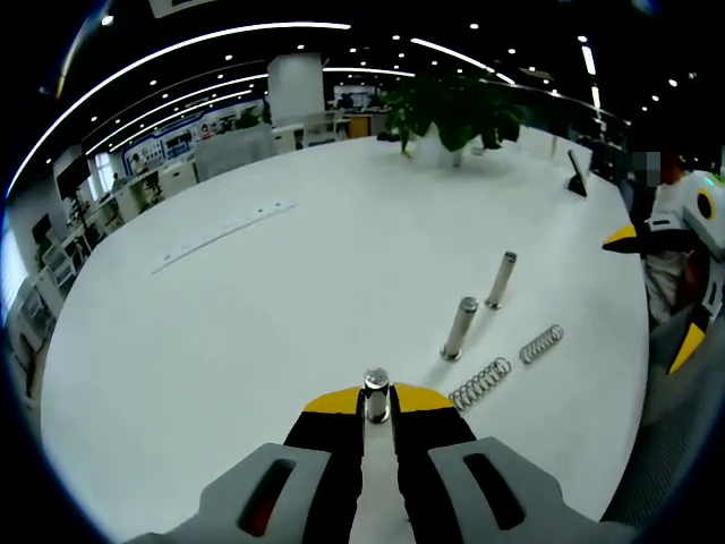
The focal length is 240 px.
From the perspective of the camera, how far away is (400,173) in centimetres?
53.9

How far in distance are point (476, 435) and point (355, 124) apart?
15.297 ft

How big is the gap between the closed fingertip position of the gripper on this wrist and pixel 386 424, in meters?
0.047

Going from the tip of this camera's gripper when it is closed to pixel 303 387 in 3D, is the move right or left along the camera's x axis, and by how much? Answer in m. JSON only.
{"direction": "left", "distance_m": 0.055}

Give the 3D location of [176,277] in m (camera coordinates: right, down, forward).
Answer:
(-0.289, 0.002, 0.266)

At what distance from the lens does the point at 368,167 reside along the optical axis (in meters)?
0.591

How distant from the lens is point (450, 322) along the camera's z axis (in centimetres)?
20.3

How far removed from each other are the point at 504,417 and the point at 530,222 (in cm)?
34.6

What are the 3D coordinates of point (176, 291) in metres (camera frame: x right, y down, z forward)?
(-0.264, 0.022, 0.243)

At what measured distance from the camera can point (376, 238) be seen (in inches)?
12.29

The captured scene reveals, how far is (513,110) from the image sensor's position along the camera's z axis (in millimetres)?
401

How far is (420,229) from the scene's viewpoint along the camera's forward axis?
32.8cm

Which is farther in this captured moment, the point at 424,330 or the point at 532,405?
the point at 424,330

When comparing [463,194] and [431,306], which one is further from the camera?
[463,194]

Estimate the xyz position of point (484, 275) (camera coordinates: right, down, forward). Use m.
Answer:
(0.124, 0.001, 0.248)

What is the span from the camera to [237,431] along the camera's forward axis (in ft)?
0.417

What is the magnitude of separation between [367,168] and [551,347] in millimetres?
569

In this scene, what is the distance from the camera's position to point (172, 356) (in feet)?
0.556

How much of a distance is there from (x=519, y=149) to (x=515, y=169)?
63.3 cm

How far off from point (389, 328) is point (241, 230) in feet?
0.993

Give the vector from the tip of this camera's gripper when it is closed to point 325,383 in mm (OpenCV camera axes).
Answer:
(-38, 21, 47)

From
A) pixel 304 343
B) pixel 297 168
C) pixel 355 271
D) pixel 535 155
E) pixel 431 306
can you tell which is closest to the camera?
pixel 304 343

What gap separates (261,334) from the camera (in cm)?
19.7

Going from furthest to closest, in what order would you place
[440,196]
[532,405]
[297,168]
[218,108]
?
1. [218,108]
2. [297,168]
3. [440,196]
4. [532,405]

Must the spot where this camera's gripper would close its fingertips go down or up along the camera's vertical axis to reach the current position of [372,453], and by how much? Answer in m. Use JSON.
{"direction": "down", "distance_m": 0.055}

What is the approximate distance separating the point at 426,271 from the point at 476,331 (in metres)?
0.090

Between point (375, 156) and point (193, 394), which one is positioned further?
point (375, 156)
